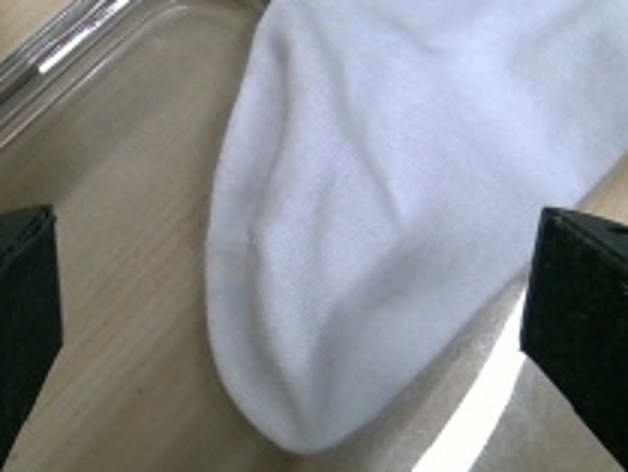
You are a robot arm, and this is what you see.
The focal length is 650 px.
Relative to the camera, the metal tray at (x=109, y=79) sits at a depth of 14.7 centimetres.
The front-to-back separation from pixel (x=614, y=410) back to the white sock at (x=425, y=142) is 5.7 centimetres.
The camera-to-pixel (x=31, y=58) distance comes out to 14.3 centimetres.
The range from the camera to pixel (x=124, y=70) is 14.9 centimetres.
